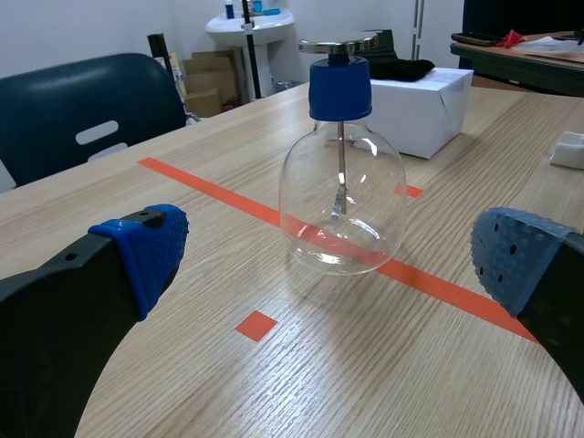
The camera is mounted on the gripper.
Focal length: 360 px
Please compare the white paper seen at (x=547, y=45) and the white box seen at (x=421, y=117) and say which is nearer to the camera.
white box
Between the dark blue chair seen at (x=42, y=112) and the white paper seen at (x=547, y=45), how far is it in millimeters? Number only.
996
